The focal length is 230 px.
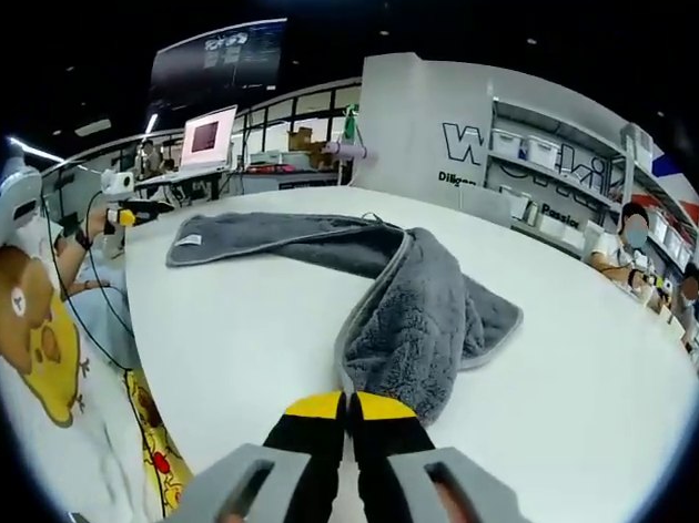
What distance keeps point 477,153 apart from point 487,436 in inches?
111.59

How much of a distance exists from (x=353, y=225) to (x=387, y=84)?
3.024m

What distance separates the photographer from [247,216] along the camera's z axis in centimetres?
44.6

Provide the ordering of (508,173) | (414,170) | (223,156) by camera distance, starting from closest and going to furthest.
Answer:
(223,156) → (508,173) → (414,170)

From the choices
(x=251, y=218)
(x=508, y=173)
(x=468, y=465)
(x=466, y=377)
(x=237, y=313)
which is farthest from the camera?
(x=508, y=173)

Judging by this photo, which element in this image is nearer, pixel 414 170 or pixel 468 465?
pixel 468 465

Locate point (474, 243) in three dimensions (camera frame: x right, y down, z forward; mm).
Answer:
(328, -54, 555)

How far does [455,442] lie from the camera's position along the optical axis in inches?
4.23

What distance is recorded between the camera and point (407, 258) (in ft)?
0.742

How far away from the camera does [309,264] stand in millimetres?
334

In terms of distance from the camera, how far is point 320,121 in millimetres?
3831

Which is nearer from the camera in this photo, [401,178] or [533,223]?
[533,223]

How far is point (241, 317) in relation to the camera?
0.210 m

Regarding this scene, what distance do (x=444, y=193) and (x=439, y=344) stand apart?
281.1cm

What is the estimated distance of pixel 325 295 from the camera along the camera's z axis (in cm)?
26.3

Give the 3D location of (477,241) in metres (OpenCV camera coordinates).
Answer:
(0.358, -0.064, 0.585)

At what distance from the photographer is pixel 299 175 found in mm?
2490

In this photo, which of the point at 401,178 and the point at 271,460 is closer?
the point at 271,460

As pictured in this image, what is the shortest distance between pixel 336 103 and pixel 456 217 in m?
3.842

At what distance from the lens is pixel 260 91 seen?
24.88 inches

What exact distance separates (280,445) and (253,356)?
125 millimetres

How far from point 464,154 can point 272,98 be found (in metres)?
4.397

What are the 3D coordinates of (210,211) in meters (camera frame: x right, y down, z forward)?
(-0.437, -0.168, 0.633)
